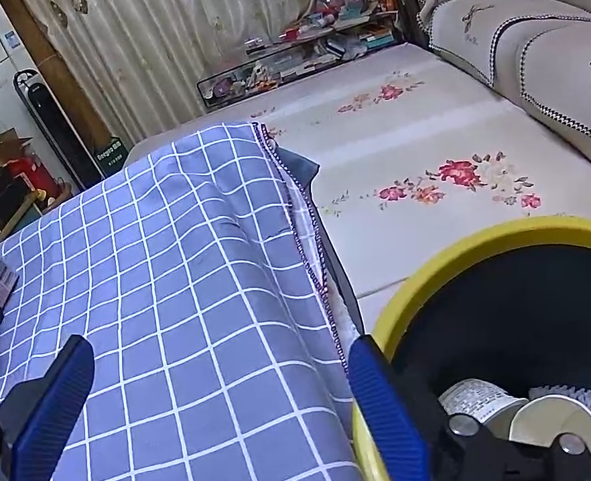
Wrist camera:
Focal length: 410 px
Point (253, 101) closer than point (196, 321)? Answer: No.
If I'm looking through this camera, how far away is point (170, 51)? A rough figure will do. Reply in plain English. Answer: About 242 centimeters.
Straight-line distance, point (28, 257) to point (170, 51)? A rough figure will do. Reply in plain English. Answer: 250 centimeters or so.
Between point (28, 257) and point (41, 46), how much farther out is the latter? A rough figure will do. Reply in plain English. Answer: About 176 centimeters further away.
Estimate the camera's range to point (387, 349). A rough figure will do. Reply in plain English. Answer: I'd estimate 22 centimeters.
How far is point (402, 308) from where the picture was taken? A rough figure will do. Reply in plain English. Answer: About 24 centimeters.
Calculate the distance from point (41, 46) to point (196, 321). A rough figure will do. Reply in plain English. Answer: They're about 277 centimeters apart.
